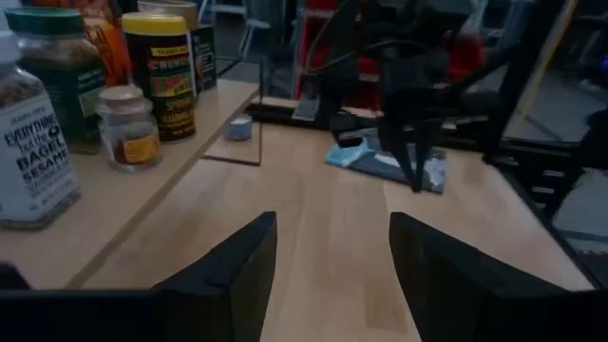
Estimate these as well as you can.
**Sideways distance, fingertips to the green-lidded jar near [62, 58]?**
I need to move sideways to line up with the green-lidded jar near [62, 58], and the move is 18.9 centimetres left.

**Up or down relative to the camera picture to get the arm pointing at the green-lidded jar near [62, 58]?**
Seen from the hand camera, aiming at the green-lidded jar near [62, 58] calls for a shift up.

**Estimate how far from the lens the green-lidded jar near [62, 58] is.**
Seen from the camera, the green-lidded jar near [62, 58] lies at a depth of 22.2 centimetres.

